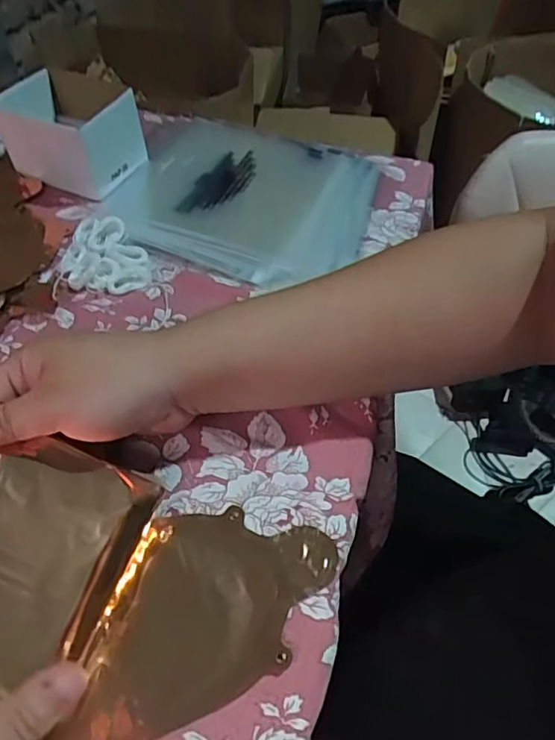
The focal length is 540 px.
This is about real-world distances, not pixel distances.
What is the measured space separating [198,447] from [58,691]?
0.177m

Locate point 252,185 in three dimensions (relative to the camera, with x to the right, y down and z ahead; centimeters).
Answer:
(-2.6, -19.3, 56.8)

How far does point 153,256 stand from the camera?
51.3 centimetres

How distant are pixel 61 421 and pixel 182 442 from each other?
9.8 cm

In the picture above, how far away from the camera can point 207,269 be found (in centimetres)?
50.3

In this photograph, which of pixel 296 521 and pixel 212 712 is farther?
pixel 296 521

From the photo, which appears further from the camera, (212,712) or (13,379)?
(13,379)

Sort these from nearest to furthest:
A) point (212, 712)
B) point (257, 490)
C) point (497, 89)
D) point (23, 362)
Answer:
1. point (212, 712)
2. point (23, 362)
3. point (257, 490)
4. point (497, 89)

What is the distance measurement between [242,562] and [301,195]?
0.372 meters

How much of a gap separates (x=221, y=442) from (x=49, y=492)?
119 millimetres

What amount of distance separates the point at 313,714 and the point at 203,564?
10.3 cm

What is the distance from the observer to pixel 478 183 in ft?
2.597

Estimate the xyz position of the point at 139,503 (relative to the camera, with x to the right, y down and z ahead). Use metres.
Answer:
(-0.085, 0.081, 0.332)

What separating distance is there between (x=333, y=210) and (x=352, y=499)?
31.1 centimetres

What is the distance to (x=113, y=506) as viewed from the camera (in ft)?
1.078

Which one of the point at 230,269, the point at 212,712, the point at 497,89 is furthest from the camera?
the point at 497,89

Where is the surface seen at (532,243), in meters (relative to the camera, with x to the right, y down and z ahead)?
(0.160, -0.080, 0.342)

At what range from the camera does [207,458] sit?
386 mm

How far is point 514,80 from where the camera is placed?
1.331 m

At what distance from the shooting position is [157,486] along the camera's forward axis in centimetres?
34.3

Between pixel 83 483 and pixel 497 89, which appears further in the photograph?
pixel 497 89

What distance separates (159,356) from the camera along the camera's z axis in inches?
12.62

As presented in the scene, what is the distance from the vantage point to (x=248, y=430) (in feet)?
1.325
